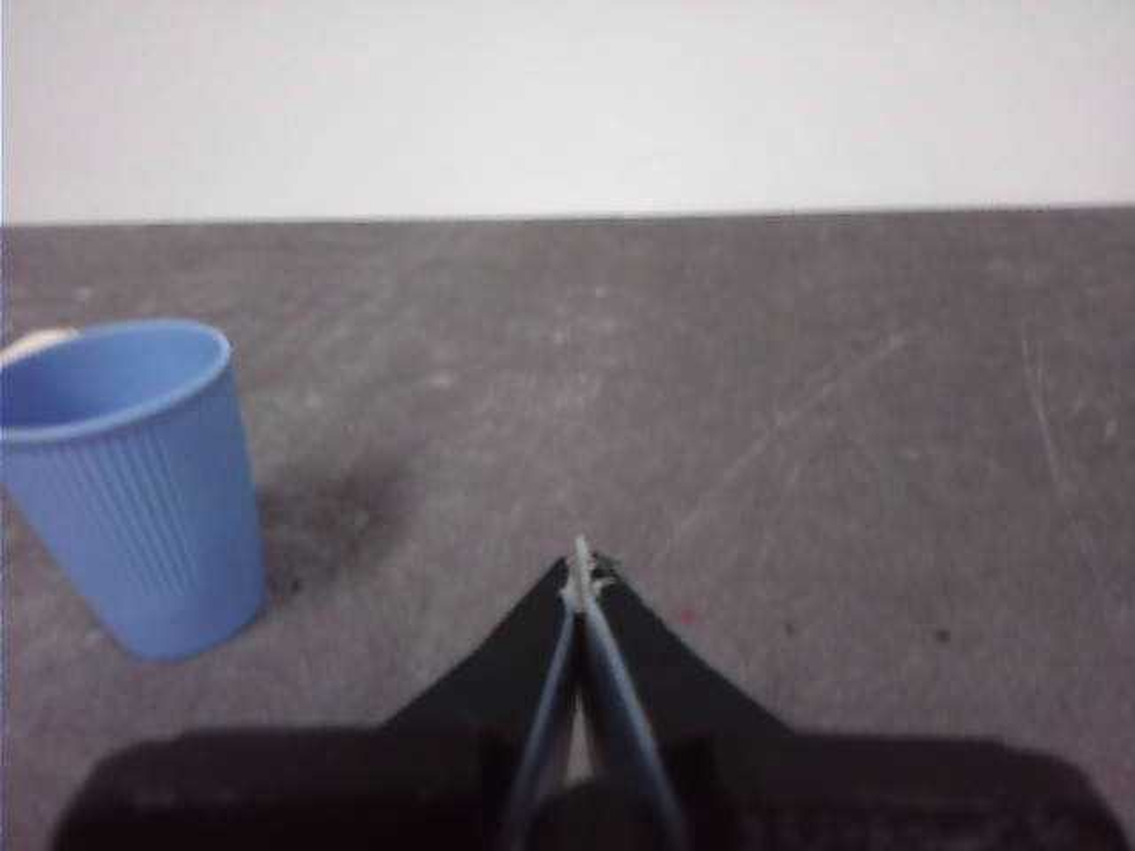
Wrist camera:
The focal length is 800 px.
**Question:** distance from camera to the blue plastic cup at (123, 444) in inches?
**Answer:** 9.6 inches.

